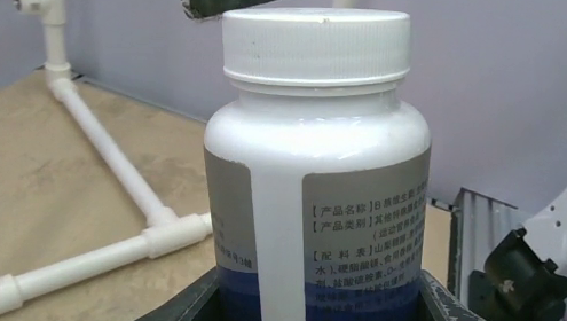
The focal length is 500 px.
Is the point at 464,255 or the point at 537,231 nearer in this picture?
the point at 537,231

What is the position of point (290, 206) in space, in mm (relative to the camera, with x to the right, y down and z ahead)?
(2, 9, 95)

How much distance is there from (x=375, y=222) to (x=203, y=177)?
632mm

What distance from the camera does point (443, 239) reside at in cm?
69.9

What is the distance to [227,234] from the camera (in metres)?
0.10

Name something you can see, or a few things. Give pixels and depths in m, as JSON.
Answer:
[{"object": "white bottle", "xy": [314, 194], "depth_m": 0.093}]

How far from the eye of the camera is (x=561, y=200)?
0.45 meters

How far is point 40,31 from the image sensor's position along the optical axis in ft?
2.81

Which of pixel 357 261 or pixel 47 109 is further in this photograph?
pixel 47 109

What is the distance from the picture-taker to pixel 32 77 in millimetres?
838

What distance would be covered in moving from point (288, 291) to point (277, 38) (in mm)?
49

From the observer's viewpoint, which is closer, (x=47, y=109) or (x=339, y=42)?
(x=339, y=42)

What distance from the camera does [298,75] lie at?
91 mm

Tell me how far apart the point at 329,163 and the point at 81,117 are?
70.5cm

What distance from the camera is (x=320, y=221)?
0.09m

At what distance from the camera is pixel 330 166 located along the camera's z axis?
0.299 feet

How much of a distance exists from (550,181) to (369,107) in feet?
2.53

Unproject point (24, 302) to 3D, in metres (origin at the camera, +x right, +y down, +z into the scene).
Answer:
(-0.245, 0.136, 0.495)
